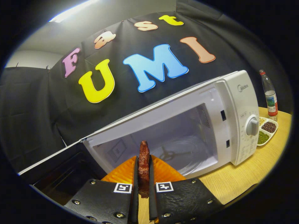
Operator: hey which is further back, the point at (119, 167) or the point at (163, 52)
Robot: The point at (163, 52)
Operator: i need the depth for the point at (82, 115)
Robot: Roughly 643mm
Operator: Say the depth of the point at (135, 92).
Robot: Roughly 593mm
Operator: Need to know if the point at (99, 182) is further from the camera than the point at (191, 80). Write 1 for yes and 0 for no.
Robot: 0
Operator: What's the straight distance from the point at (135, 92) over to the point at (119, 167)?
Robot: Roughly 534mm
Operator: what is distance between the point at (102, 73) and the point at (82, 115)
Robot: Roughly 379mm
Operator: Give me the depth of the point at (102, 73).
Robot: Roughly 619mm
